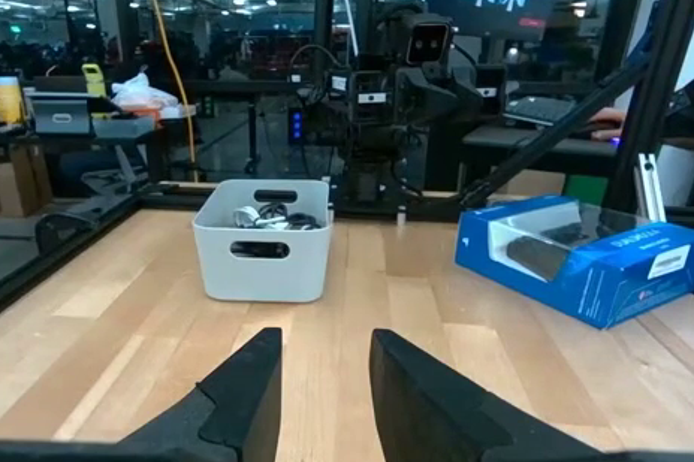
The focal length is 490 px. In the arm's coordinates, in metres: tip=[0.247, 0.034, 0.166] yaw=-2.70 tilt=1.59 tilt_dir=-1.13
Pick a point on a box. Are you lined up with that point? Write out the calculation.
Box: pixel (602, 262)
Where the gripper would land if it went straight down: below the picture
Gap right in the picture ≈ 0.282 m
Gap up in the picture ≈ 0.319 m
Picture right, in the arm's axes = (cos(yaw), sin(yaw)) = (cos(-2.70), sin(-2.70)) = (-0.904, -0.427)
Picture up, in the arm's axes = (-sin(yaw), cos(yaw)) = (0.427, -0.904)
Move = gap right * picture right + gap up * picture up = 0.282 * (-0.904, -0.427) + 0.319 * (0.427, -0.904) = (-0.119, -0.409) m
Goal = tip + move = (0.247, 0.034) + (-0.119, -0.409) = (0.128, -0.375) m
Distance to move = sqrt((-0.119)^2 + (-0.409)^2) = 0.426 m
Lined up (within 0.02 m)? 0.426 >= 0.02, so no
